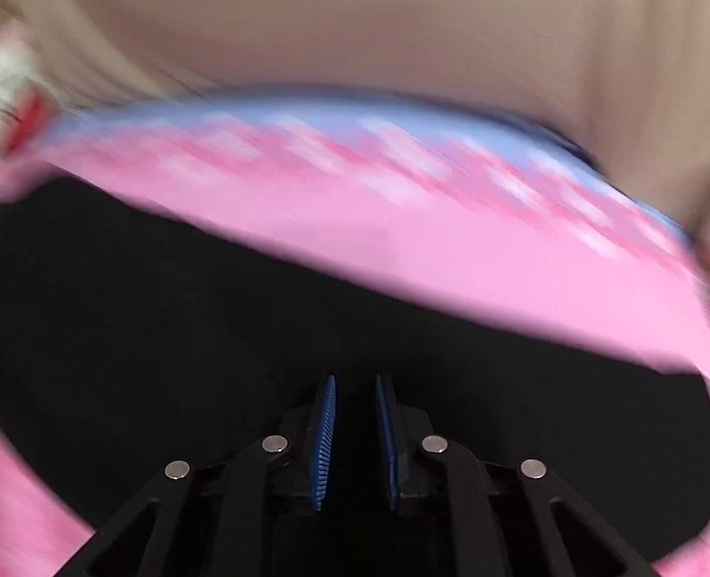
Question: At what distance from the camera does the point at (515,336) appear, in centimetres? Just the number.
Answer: 14.6

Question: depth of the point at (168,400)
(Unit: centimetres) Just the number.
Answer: 11.5

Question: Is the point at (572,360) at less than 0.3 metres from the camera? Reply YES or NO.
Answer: YES.

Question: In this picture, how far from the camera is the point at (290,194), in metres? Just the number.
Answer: 0.216

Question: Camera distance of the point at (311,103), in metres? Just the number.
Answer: 0.345

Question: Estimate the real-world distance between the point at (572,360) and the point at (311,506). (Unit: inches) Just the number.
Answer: 5.7

